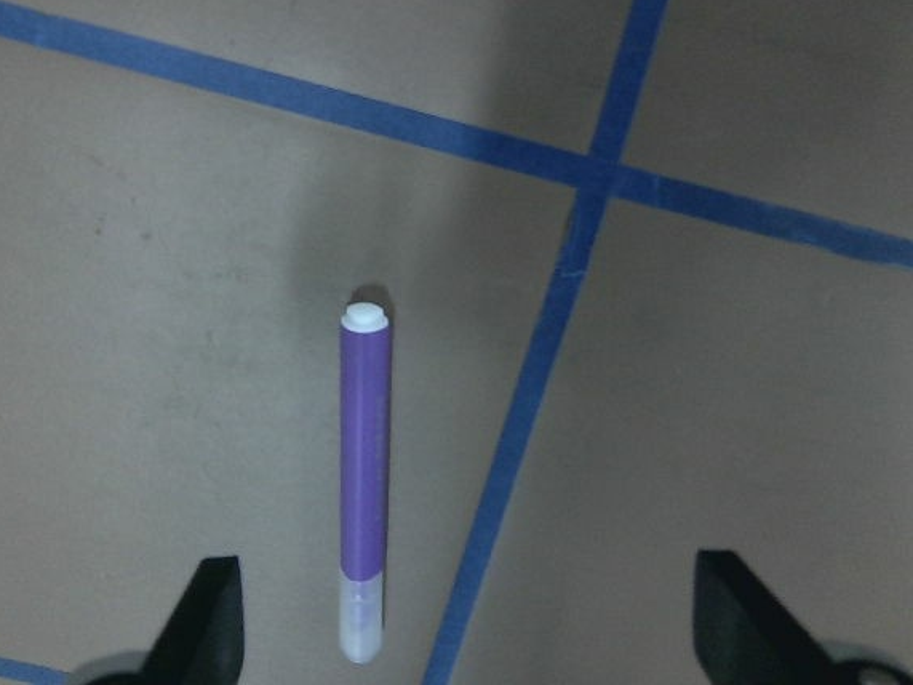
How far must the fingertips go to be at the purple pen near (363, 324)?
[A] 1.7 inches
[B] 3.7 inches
B
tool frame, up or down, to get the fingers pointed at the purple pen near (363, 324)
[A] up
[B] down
A
